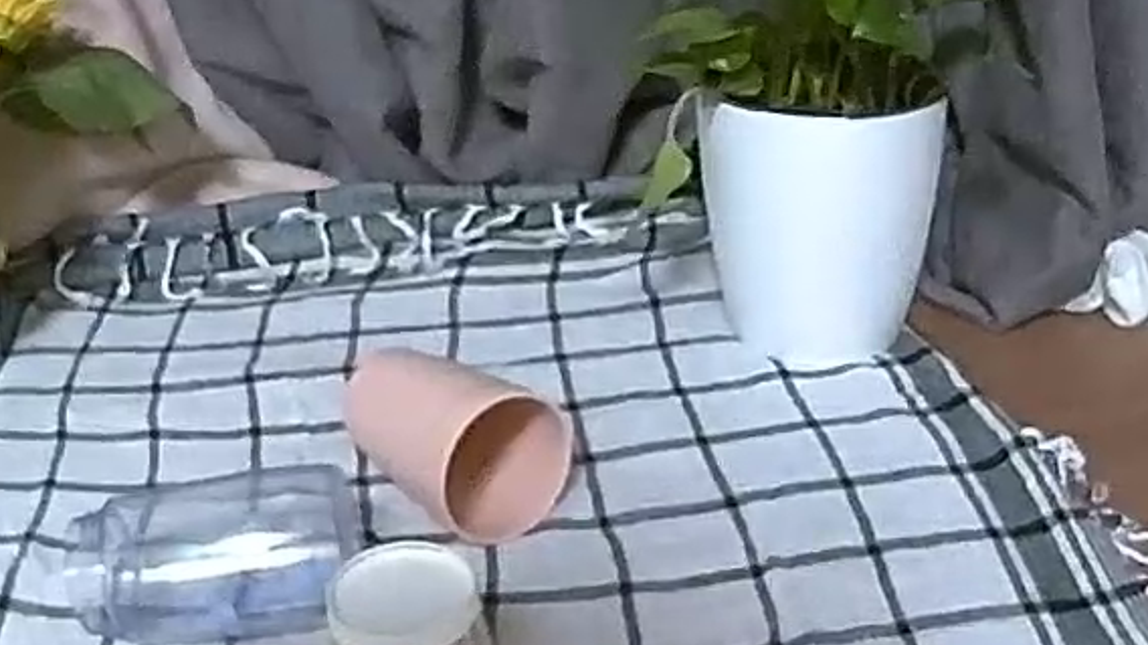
**Question:** So the gripper opens to 15 centimeters. Is the pink cup at 457,437 too wide for it? Answer in JSON.
**Answer:** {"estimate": false}

**Question:** which way would the white potted plant at 839,27 have to go, left or right, to be in the middle of the frame horizontally? Answer in JSON.
**Answer:** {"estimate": "left"}

**Question:** So in this shot, is the pink cup at 457,437 right or left of the white potted plant at 839,27? Answer in JSON.
**Answer:** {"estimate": "left"}

**Question:** Direction in the image for moving the pink cup at 457,437 to the white potted plant at 839,27? Answer up or down. Answer in JSON.
**Answer:** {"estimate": "up"}

